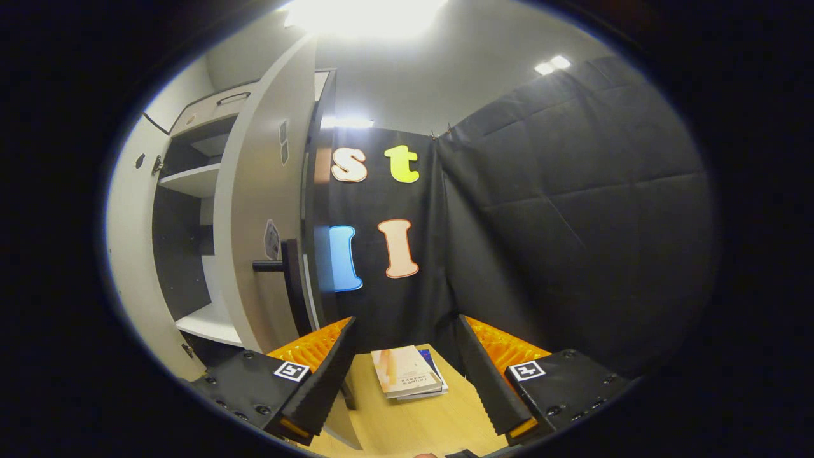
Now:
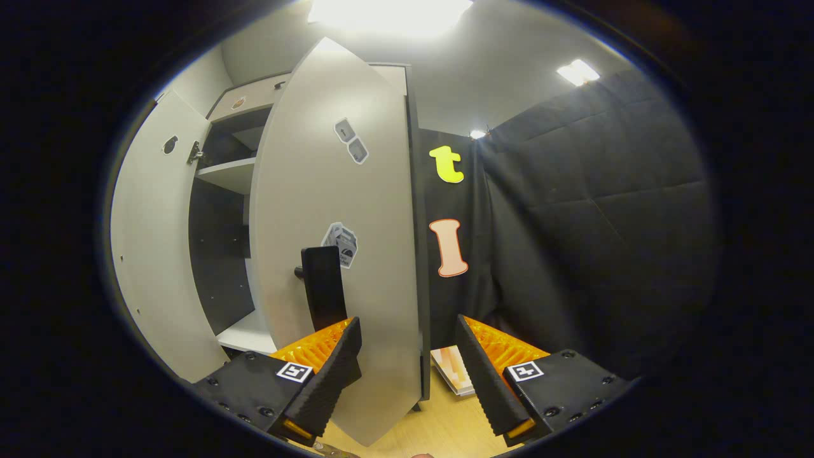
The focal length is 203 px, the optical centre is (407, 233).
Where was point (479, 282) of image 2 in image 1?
[434, 284]
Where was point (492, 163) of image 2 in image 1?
[450, 162]
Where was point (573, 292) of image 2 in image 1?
[530, 298]
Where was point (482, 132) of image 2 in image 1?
[443, 130]
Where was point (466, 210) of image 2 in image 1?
[421, 210]
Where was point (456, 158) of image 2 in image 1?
[413, 157]
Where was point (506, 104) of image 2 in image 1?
[470, 101]
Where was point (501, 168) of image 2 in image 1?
[458, 166]
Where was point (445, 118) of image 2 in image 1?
[406, 117]
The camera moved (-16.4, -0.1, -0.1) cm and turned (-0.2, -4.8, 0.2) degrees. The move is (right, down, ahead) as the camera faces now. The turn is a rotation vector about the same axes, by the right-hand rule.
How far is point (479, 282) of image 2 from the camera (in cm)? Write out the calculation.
Match in image 1: (434, 284)
Lens distortion: too large to triangulate
Depth ≈ 100.5 cm
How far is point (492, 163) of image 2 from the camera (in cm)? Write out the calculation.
Match in image 1: (450, 162)
Lens distortion: too large to triangulate
Depth ≈ 103.6 cm
